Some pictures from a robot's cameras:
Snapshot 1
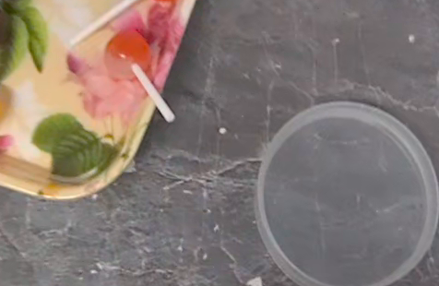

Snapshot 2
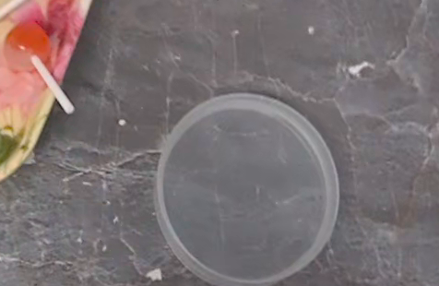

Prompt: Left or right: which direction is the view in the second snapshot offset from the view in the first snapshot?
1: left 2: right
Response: 2

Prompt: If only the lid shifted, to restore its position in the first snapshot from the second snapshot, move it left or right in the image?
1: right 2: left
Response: 1

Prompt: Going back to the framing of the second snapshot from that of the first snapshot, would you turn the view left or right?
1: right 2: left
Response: 1

